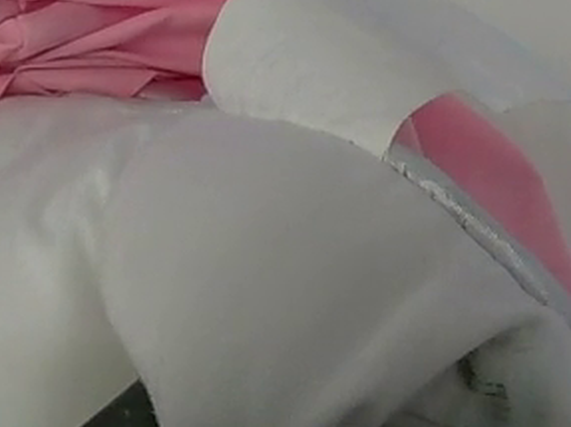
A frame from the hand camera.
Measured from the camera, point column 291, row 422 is 4in away.
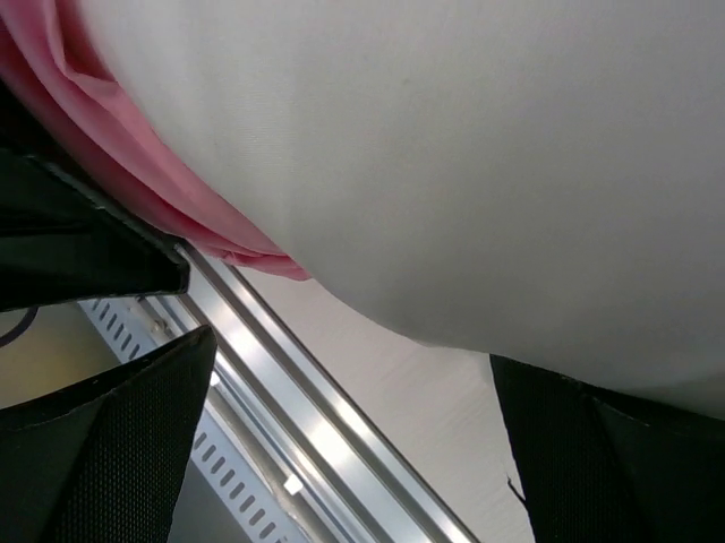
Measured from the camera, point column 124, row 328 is 13in away.
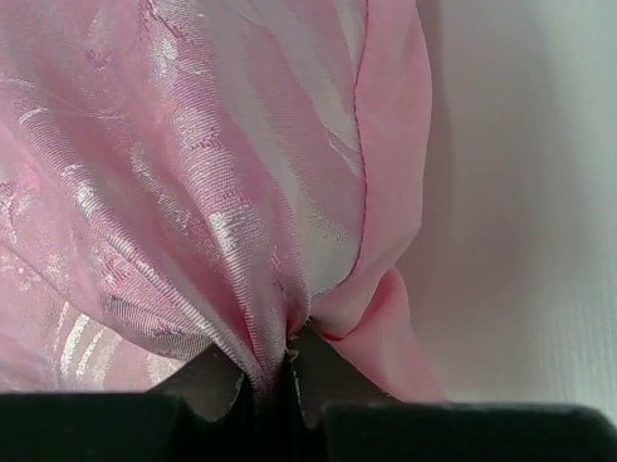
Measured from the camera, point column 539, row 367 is 9in away.
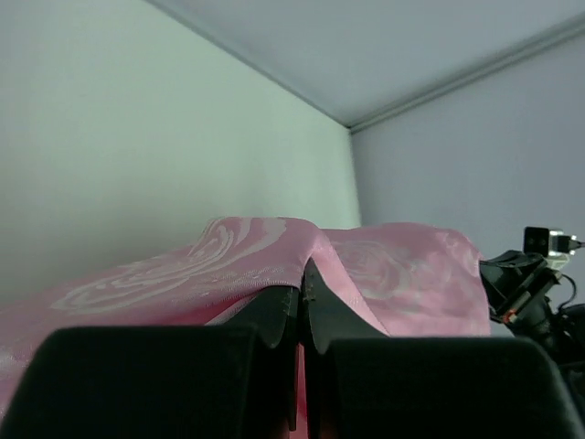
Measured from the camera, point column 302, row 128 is 35in away.
